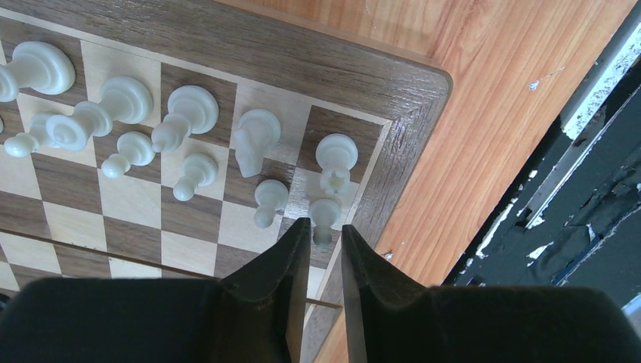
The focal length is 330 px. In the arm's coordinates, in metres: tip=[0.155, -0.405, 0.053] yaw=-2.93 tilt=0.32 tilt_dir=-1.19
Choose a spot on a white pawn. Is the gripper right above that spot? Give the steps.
White pawn: at (323, 212)
Spot straight below the gripper: (324, 223)
Gap right in the image ≈ -0.002 m
Gap up in the image ≈ 0.002 m
Image right, in the arm's axes = (cos(yaw), sin(yaw)) = (cos(-2.93), sin(-2.93)) = (-0.978, -0.210)
Image up, in the arm's axes = (-sin(yaw), cos(yaw)) = (0.210, -0.978)
Move = gap right × image right + gap up × image up = -0.002 × (-0.978, -0.210) + 0.002 × (0.210, -0.978) = (0.002, -0.002) m
Goal = tip + move = (0.155, -0.405) + (0.002, -0.002) = (0.157, -0.407) m
Distance to move = √(0.002² + (-0.002)²) = 0.003 m
Lined up (within 0.02 m)? 0.003 < 0.02, so yes
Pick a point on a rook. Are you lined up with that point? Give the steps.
Rook: at (335, 155)
Spot straight below the gripper: (324, 223)
Gap right in the image ≈ 0.004 m
Gap up in the image ≈ 0.033 m
Image right, in the arm's axes = (cos(yaw), sin(yaw)) = (cos(-2.93), sin(-2.93)) = (-0.978, -0.210)
Image up, in the arm's axes = (-sin(yaw), cos(yaw)) = (0.210, -0.978)
Move = gap right × image right + gap up × image up = 0.004 × (-0.978, -0.210) + 0.033 × (0.210, -0.978) = (0.003, -0.033) m
Goal = tip + move = (0.155, -0.405) + (0.003, -0.033) = (0.158, -0.438) m
Distance to move = √(0.003² + (-0.033)²) = 0.033 m
Lined up (within 0.02 m)? 0.033 ≥ 0.02, so no
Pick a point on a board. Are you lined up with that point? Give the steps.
Board: at (302, 60)
Spot straight below the gripper: (324, 223)
Gap right in the image ≈ -0.010 m
Gap up in the image ≈ 0.070 m
Image right, in the arm's axes = (cos(yaw), sin(yaw)) = (cos(-2.93), sin(-2.93)) = (-0.978, -0.210)
Image up, in the arm's axes = (-sin(yaw), cos(yaw)) = (0.210, -0.978)
Move = gap right × image right + gap up × image up = -0.010 × (-0.978, -0.210) + 0.070 × (0.210, -0.978) = (0.024, -0.066) m
Goal = tip + move = (0.155, -0.405) + (0.024, -0.066) = (0.179, -0.471) m
Distance to move = √(0.024² + (-0.066)²) = 0.070 m
Lined up (within 0.02 m)? 0.070 ≥ 0.02, so no
